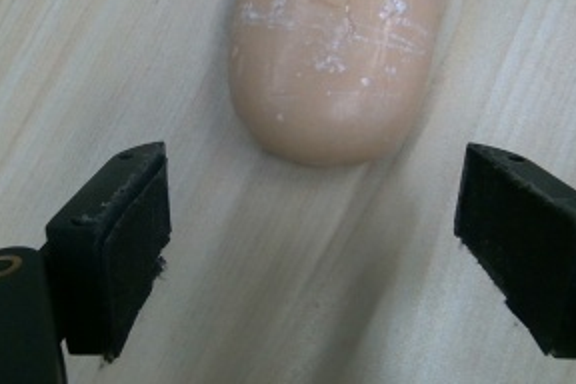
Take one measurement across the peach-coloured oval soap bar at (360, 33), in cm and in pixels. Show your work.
Actual size ≈ 5.4 cm
Opposite edges: (235, 26), (432, 38)
Apparent size = √((432 - 235)² + (38 - 26)²) = 197 px
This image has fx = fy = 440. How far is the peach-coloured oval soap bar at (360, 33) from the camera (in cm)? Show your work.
Distance from the camera = focal length × actual size / apparent size = 440 × 5.4 / 197 = 12.1 cm
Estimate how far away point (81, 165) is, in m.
0.139
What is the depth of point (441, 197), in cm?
13.3
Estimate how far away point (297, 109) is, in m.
0.113
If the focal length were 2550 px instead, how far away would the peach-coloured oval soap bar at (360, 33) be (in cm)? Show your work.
Distance from the camera = focal length × actual size / apparent size = 2550 × 5.4 / 197 = 69.9 cm
